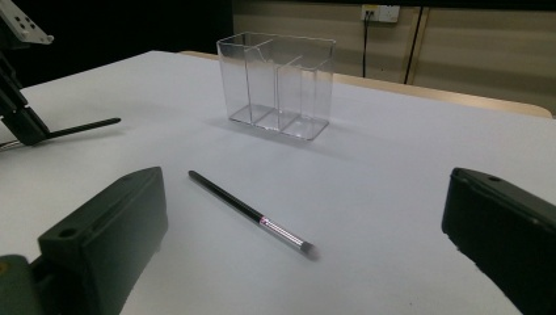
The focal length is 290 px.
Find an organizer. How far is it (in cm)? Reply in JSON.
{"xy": [277, 68], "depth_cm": 30.1}
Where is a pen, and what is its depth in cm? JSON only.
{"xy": [302, 246], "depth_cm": 20.6}
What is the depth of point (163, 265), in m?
0.202
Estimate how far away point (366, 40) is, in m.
1.417
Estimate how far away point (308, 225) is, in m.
0.228
